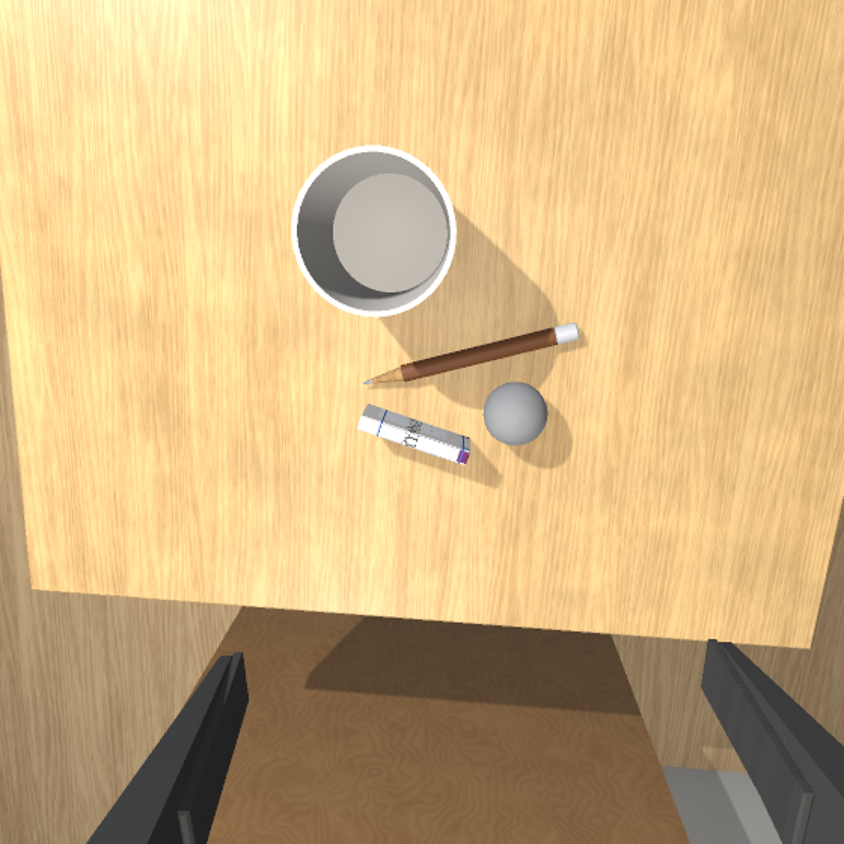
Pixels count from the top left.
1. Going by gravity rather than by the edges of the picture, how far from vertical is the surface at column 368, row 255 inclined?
90°
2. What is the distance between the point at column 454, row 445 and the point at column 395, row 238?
5.2 inches
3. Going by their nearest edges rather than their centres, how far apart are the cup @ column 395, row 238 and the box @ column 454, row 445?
2.7 inches
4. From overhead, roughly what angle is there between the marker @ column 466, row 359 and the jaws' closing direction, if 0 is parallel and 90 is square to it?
13°
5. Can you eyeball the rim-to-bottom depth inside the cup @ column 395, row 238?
3.4 inches
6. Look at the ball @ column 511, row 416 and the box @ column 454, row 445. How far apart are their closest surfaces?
0.6 inches
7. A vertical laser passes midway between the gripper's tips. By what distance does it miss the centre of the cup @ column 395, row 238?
3.6 inches
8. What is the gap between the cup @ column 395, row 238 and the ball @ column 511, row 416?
3.0 inches
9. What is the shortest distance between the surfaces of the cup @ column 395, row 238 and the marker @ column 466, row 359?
1.6 inches
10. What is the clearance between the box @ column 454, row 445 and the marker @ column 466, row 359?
0.5 inches
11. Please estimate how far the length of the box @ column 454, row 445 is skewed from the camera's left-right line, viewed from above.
19°
